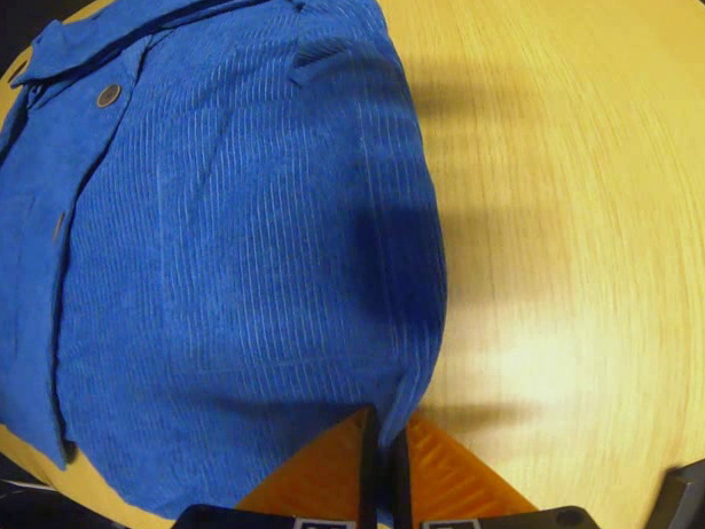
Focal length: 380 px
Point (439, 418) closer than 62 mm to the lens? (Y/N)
N
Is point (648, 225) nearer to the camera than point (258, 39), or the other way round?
point (648, 225)
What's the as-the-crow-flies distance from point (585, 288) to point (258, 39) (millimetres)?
approximately 224 mm
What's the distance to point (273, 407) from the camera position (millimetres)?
approximately 137 mm
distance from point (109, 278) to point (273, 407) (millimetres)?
approximately 114 mm
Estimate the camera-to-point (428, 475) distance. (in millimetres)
approximately 92 mm
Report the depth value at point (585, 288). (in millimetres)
approximately 131 mm
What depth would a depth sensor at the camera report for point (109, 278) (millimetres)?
approximately 161 mm
